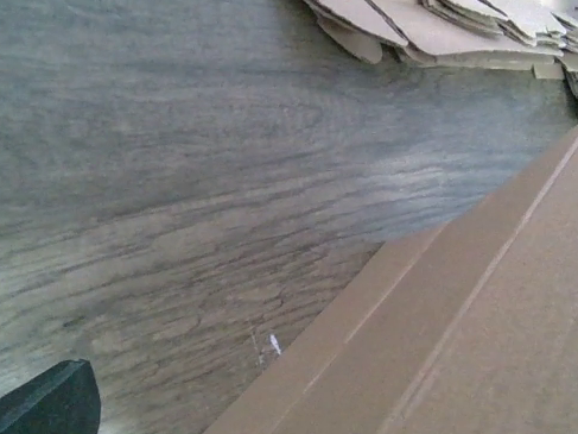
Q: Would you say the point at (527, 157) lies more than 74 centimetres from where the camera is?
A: No
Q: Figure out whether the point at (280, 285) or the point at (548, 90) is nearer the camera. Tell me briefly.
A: The point at (280, 285) sits closer.
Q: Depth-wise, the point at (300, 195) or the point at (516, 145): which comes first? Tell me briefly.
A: Pretty sure it's the point at (300, 195).
